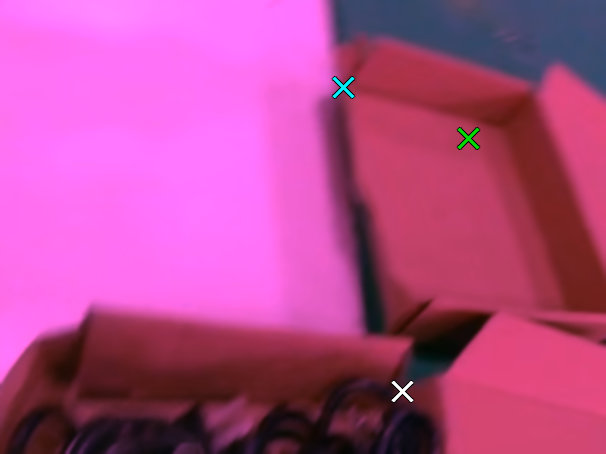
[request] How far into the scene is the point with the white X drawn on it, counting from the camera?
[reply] 36.7 cm
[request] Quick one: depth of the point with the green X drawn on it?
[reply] 55.8 cm
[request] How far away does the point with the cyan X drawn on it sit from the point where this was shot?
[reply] 47.1 cm
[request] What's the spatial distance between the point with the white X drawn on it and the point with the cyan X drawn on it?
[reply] 23.4 cm
